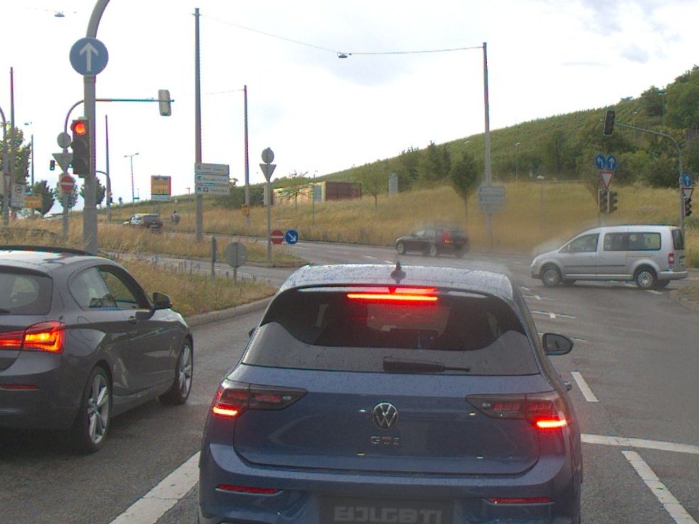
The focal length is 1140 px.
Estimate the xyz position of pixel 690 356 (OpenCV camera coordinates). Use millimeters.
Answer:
(5403, 1431, 17869)

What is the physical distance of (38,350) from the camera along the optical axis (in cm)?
802

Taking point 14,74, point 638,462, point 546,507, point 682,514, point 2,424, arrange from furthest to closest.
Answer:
point 14,74, point 638,462, point 2,424, point 682,514, point 546,507

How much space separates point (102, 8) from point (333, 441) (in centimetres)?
1455

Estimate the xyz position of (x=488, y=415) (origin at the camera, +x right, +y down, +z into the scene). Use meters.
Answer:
(0.57, 0.60, 4.67)

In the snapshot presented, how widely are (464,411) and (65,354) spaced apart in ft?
13.9

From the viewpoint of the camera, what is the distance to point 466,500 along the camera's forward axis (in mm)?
4613

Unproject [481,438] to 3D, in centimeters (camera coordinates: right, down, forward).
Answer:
(54, 69, 464)

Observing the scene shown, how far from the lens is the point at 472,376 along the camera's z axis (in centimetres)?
468

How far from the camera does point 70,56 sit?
17.7 m

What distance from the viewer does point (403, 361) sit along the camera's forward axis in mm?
4655

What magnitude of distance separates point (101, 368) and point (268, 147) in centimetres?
3963

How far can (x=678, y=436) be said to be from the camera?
33.1ft

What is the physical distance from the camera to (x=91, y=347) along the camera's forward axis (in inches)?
333

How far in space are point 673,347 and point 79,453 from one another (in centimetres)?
1270

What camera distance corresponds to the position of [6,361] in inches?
314

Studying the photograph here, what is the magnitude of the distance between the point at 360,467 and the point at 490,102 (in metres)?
64.2

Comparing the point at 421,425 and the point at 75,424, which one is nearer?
the point at 421,425

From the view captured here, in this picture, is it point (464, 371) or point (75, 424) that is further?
point (75, 424)

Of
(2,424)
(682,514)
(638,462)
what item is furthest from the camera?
(638,462)

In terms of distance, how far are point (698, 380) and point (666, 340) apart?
18.8 feet

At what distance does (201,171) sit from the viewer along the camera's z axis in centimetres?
5858

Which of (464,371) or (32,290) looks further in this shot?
(32,290)
